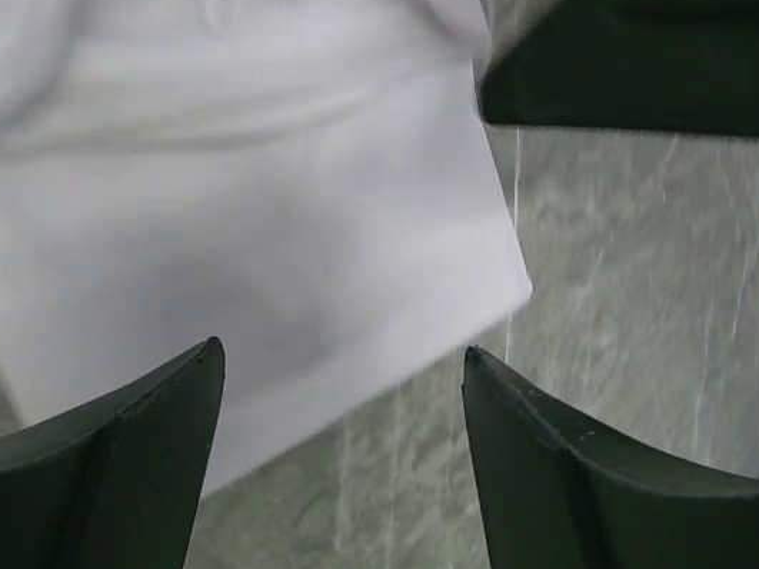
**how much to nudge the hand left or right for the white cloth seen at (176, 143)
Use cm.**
left by 6.5

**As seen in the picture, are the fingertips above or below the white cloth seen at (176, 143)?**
below

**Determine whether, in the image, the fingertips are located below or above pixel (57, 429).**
above

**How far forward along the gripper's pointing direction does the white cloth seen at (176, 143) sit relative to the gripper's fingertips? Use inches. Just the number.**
3.7

